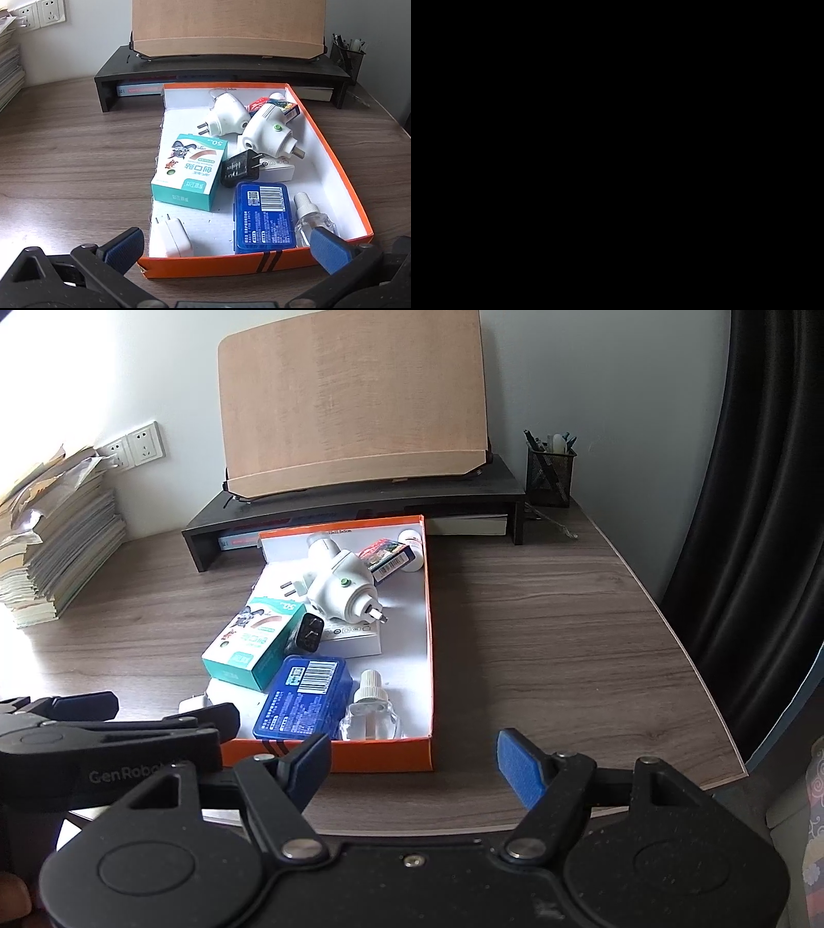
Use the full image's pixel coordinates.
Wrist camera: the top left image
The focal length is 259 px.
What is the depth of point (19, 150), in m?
0.365
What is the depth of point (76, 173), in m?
0.332
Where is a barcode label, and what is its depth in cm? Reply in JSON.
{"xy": [272, 199], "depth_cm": 27.0}
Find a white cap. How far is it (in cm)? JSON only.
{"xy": [304, 205], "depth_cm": 27.7}
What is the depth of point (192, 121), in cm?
42.8
